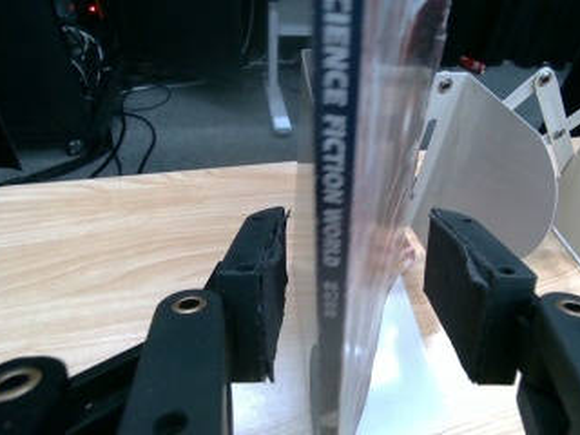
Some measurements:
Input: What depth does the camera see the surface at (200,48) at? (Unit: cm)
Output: 161.3 cm.
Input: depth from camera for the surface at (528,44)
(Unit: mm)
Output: 2164 mm.
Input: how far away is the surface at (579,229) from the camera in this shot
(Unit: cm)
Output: 30.5 cm.
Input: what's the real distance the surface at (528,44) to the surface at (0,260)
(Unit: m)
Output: 2.654 m.
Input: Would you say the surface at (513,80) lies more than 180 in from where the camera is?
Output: No.
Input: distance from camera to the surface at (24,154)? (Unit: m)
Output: 1.398 m.
